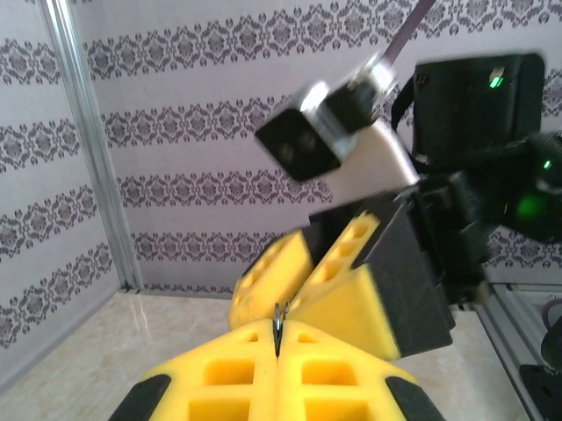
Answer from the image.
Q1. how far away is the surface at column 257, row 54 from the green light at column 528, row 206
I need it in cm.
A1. About 50.8cm apart.

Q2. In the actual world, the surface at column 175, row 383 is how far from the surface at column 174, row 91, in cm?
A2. It's about 67.4cm.

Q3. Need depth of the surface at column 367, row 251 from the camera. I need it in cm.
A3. Its depth is about 12.2cm.

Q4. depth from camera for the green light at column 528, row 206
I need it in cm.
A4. Somewhere near 21.4cm.

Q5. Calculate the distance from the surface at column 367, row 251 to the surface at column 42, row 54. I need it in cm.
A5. My estimate is 74.7cm.

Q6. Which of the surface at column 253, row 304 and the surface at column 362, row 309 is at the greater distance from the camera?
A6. That's the surface at column 253, row 304.

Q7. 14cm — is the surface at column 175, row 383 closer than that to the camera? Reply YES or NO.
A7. YES

